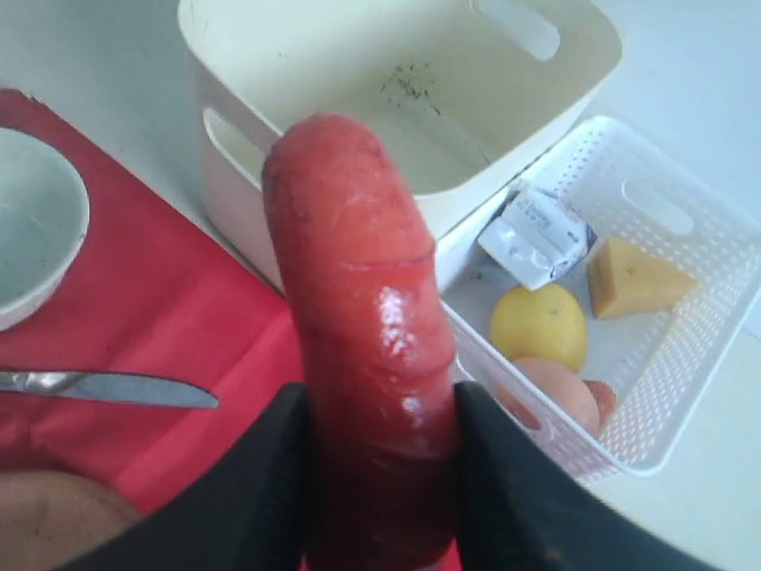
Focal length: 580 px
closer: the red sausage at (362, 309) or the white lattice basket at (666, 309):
red sausage
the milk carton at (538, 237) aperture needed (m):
0.053
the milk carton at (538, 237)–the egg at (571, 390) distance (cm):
8.8
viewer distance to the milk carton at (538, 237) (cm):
33.9
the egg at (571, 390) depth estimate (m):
0.308
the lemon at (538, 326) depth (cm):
34.2
